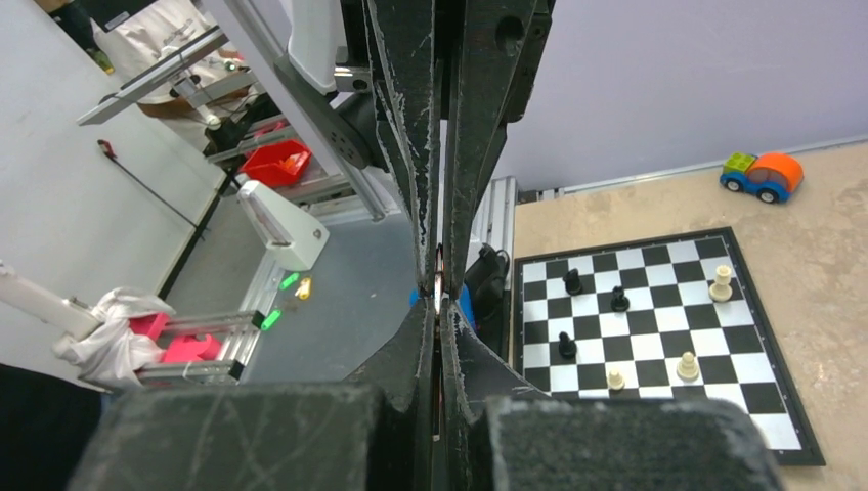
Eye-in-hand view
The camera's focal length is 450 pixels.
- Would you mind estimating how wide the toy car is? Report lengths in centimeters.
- The real width of the toy car is roughly 6.6 centimetres.
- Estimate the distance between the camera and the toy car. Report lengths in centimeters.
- The camera sees the toy car at a depth of 63.9 centimetres.
